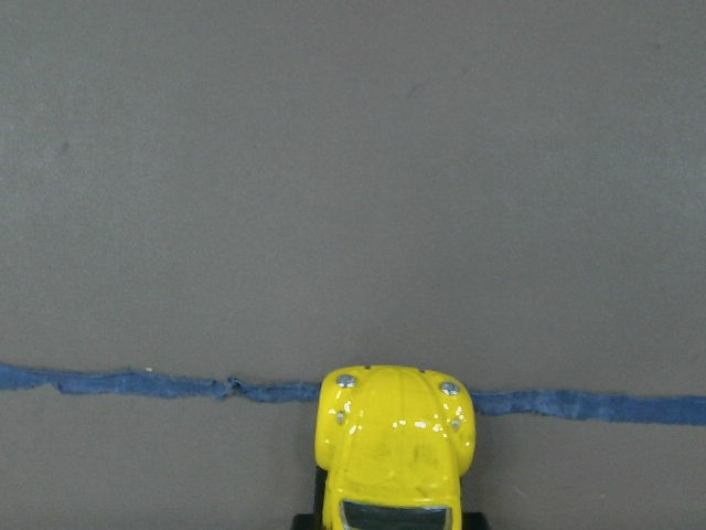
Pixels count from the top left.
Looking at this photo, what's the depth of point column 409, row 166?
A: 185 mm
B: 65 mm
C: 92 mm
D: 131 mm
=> A: 185 mm
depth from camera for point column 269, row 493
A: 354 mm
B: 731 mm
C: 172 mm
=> C: 172 mm
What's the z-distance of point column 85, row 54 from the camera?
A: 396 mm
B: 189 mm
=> B: 189 mm
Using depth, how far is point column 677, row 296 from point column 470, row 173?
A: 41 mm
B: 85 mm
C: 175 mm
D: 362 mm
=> B: 85 mm
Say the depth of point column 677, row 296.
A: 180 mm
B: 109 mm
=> A: 180 mm
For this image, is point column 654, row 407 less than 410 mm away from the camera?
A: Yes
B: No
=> A: Yes
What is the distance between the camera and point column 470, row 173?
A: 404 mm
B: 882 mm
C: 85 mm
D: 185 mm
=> D: 185 mm
